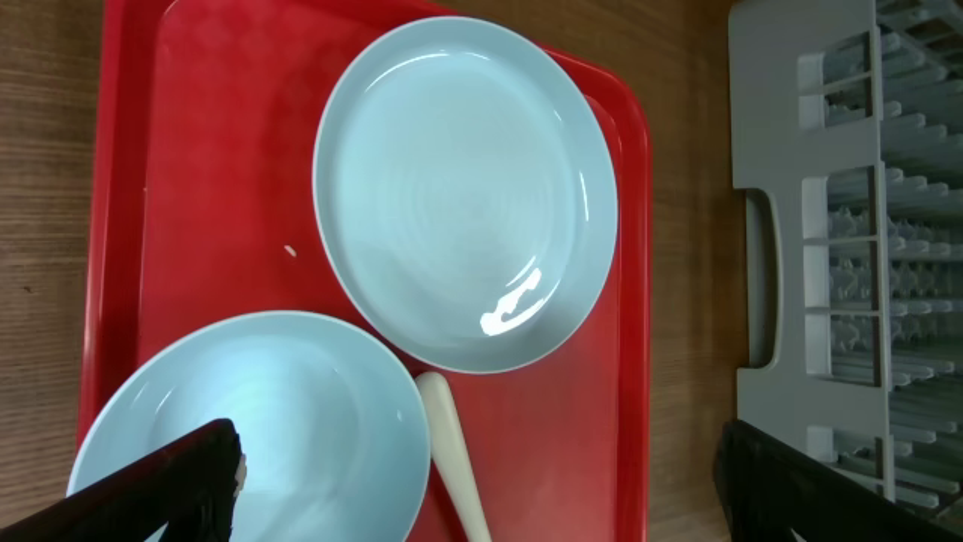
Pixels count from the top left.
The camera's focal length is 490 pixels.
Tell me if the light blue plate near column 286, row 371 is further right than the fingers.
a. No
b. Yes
a
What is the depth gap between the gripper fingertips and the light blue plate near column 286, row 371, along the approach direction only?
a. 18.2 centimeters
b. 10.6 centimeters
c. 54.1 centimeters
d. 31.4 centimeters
b
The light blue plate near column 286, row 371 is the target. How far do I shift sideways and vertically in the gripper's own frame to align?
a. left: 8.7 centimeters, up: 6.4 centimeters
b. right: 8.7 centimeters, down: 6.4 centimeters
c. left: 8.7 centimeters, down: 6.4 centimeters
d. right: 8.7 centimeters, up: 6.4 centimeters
c
